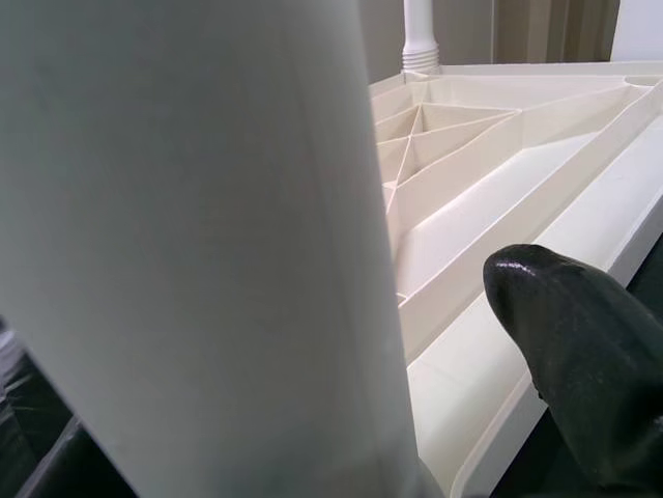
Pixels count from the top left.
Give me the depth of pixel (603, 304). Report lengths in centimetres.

6.7 cm.

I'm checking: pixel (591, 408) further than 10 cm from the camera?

No.

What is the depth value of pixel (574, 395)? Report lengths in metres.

0.064 m.

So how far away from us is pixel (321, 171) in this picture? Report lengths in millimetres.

47 mm.

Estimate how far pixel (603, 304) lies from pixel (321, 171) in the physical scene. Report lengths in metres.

0.053 m.

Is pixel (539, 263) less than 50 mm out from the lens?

No.

